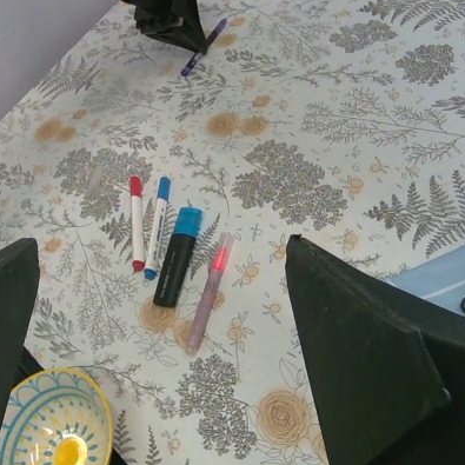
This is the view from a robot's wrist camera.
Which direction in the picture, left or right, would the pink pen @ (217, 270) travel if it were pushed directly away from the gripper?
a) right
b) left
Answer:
a) right
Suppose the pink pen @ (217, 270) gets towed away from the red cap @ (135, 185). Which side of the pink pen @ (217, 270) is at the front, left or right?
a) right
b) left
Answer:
a) right
